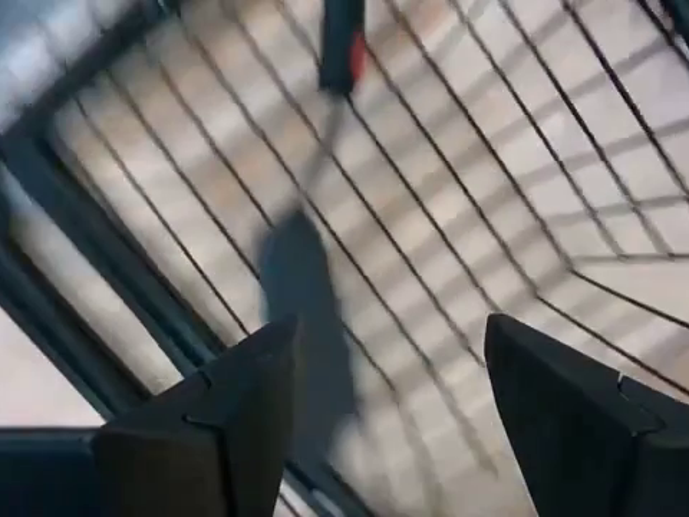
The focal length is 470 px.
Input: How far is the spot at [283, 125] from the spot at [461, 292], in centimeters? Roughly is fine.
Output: That's roughly 14 centimeters.
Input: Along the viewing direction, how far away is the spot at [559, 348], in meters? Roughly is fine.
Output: Its depth is about 0.08 meters.
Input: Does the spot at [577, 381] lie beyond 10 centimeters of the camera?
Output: No
